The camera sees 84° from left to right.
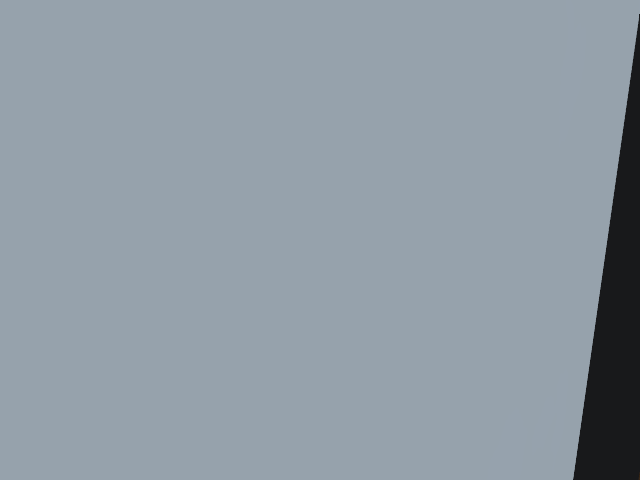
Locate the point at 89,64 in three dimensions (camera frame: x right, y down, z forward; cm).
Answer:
(-14.5, -11.0, 22.4)

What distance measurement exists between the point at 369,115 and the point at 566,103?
1006 millimetres

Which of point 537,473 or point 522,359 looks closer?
point 522,359

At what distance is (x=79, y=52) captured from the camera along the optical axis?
220 millimetres

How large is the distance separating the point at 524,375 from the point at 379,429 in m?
0.84

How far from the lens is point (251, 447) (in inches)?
14.07

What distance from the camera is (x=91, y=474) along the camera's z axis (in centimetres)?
25.4

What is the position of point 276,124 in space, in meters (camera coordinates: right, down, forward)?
(-0.040, -0.107, 0.332)

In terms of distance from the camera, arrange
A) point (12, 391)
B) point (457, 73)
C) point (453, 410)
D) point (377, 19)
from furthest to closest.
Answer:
point (453, 410) > point (457, 73) > point (377, 19) > point (12, 391)

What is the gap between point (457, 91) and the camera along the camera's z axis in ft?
1.90

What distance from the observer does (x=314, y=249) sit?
0.39 m

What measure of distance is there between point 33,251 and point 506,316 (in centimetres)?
97.9

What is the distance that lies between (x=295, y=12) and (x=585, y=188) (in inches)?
64.32

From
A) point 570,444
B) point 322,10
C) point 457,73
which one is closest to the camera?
point 322,10

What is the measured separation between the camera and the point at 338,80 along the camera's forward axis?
1.255ft

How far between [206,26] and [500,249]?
2.520 feet

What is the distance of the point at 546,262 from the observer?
116.2cm

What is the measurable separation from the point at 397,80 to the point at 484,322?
0.59 meters

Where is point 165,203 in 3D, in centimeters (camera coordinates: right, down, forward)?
(-11.6, -2.7, 26.8)

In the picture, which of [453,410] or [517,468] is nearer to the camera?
[453,410]

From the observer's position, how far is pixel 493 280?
0.81 metres

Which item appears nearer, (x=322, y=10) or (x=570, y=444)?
(x=322, y=10)

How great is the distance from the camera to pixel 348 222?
0.42 m
